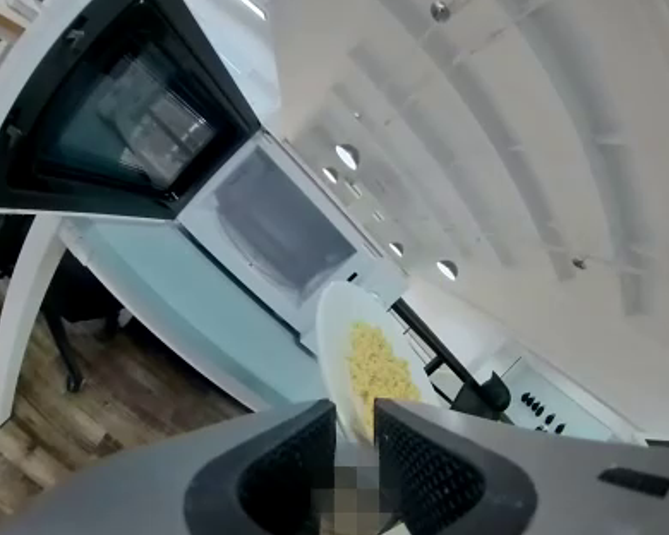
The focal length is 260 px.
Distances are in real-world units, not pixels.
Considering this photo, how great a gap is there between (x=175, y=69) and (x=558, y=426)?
6333 millimetres

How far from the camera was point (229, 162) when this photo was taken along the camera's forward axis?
0.448m

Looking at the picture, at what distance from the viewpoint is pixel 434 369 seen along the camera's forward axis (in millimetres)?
1509

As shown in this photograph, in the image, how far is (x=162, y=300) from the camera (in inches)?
11.99

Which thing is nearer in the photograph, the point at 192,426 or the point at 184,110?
the point at 184,110

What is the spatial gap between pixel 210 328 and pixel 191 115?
290mm

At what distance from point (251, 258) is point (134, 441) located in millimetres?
837

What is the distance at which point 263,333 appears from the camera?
459 millimetres

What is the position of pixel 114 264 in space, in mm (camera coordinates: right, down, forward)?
(-287, -5, 285)

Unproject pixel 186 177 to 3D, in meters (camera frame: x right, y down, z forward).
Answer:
(-0.257, -0.155, 0.408)

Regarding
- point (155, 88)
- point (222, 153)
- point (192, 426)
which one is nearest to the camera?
point (155, 88)

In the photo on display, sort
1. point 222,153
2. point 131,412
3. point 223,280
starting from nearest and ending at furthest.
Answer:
point 222,153 < point 223,280 < point 131,412

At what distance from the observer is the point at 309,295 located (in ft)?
1.771

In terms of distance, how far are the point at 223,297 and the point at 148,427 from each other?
0.815 m

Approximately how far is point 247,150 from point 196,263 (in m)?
0.228

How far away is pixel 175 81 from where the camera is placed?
22.7 centimetres

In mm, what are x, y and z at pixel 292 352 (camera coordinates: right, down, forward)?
(-83, 165, 489)

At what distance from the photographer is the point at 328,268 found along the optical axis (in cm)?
58.1

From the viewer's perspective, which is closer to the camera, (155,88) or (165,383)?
(155,88)

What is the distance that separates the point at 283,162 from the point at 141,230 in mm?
272

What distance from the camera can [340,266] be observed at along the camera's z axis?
53.0 centimetres

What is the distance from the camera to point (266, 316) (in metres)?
0.524

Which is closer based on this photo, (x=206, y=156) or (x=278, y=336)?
(x=206, y=156)
